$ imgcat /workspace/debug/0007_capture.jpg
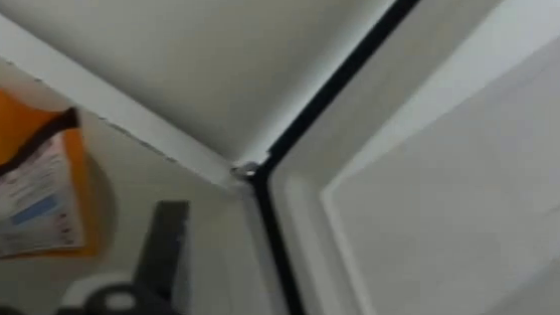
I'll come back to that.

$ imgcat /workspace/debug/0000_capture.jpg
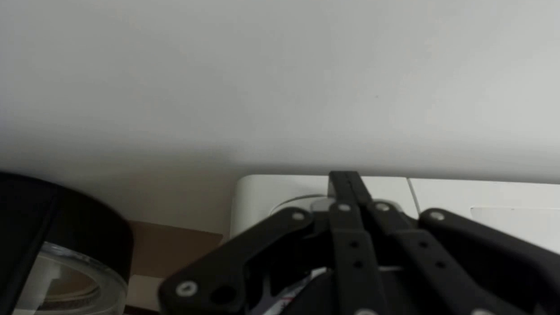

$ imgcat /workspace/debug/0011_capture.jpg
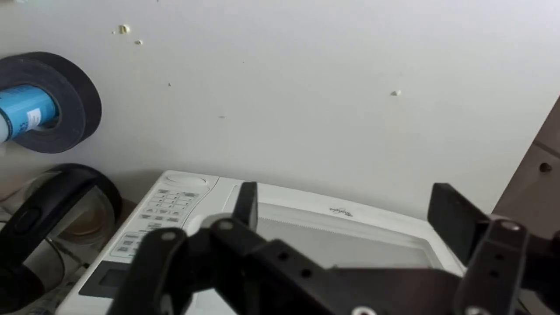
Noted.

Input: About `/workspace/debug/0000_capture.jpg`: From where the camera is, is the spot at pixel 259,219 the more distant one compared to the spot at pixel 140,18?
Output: yep
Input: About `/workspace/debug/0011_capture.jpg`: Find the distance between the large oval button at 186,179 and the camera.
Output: 0.539 m
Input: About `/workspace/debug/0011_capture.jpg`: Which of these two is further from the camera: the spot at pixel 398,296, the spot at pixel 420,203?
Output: the spot at pixel 420,203
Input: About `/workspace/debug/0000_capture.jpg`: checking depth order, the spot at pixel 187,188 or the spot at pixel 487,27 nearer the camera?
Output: the spot at pixel 487,27
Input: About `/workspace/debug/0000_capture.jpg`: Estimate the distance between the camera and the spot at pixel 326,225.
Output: 0.121 m
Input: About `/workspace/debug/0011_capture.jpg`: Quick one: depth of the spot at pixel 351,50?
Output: 0.484 m
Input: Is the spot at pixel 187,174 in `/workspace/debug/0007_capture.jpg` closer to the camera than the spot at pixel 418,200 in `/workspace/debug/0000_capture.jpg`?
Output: nope
